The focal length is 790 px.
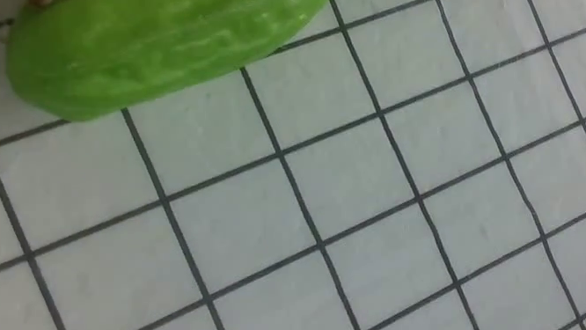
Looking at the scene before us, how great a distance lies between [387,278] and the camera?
340 millimetres

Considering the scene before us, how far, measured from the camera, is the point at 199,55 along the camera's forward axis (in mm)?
288

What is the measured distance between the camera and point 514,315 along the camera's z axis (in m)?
0.353

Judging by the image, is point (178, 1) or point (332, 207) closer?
point (178, 1)

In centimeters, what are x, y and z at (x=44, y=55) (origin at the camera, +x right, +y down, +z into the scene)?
(-8.1, -3.6, 27.1)

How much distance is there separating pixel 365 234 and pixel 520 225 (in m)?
0.078

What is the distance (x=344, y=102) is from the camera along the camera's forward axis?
34.9 centimetres

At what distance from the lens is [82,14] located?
0.882 ft

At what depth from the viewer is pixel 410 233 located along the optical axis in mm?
347

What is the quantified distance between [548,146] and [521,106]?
0.024 meters

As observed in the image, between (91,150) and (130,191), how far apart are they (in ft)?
0.070

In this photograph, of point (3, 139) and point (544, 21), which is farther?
point (544, 21)

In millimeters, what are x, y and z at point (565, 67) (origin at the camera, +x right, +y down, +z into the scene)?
(136, -49, 388)

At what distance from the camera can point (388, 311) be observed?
0.337 meters

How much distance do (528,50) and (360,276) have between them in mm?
144

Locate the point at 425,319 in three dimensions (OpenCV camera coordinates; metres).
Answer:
(0.057, 0.067, 0.341)

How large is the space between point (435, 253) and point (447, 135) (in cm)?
5.5

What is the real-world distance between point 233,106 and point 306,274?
76 mm

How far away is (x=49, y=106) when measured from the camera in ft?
0.922

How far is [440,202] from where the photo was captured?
1.160 feet
